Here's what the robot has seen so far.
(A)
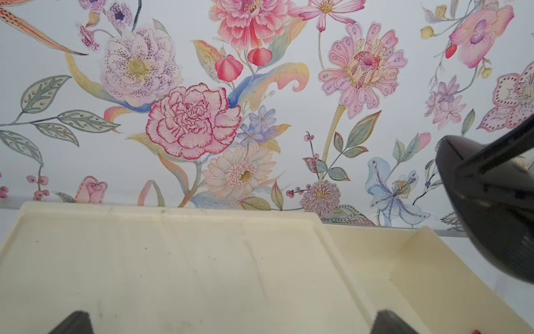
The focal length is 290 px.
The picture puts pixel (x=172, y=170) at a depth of 50.8 centimetres.
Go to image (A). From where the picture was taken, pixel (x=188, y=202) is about 54.6 centimetres away.
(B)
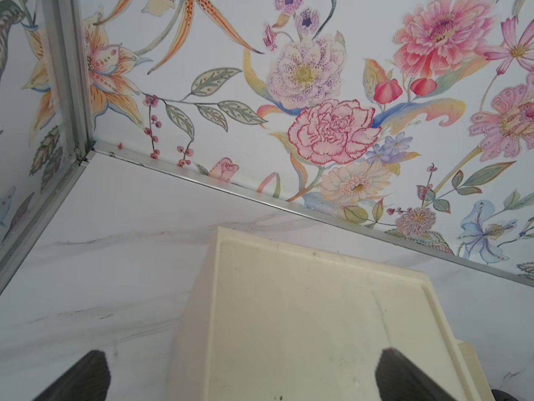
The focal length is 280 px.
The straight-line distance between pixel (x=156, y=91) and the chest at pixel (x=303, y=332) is 43.6 centimetres.
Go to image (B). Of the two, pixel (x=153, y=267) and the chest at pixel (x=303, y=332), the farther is pixel (x=153, y=267).
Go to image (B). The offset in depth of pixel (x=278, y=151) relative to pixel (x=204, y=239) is 8.3 centimetres.
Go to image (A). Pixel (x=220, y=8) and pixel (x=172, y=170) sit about 26.3 centimetres from each other.
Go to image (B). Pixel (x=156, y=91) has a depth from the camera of 46.5 centimetres.
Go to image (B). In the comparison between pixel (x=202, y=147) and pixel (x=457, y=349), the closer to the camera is pixel (x=457, y=349).
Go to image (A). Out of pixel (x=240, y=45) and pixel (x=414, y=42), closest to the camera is pixel (x=240, y=45).
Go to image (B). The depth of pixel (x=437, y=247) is 71.8 centimetres.
